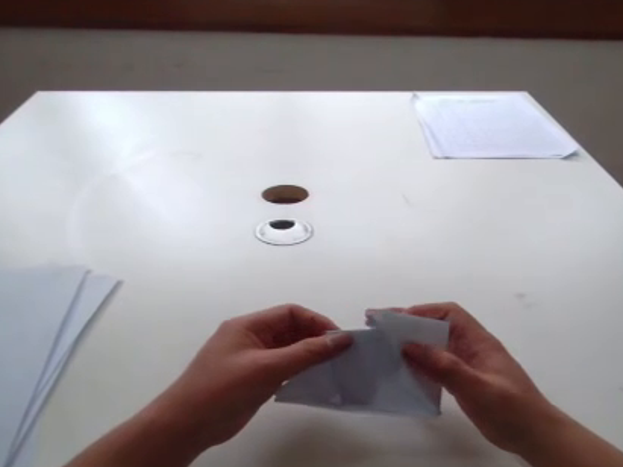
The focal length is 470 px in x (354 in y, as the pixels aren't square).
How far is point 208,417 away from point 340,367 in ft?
0.314

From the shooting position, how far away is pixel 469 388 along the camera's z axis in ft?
0.776

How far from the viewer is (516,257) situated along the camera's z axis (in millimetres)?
517

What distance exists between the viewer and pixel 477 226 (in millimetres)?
575

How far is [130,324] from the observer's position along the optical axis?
433 mm

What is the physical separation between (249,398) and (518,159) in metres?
0.646

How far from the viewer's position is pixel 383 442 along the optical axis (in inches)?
11.56

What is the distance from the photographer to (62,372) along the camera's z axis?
38.5 cm

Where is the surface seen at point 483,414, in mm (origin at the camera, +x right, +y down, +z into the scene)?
(97, 134, 237)

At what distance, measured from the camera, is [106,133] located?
0.852 metres

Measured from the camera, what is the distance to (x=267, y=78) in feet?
5.316

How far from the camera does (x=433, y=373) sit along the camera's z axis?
0.241 meters

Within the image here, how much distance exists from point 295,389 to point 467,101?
2.755 ft

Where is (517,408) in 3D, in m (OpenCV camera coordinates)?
(0.115, 0.128, 0.234)

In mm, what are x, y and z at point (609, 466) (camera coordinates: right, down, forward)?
(168, 170, 220)
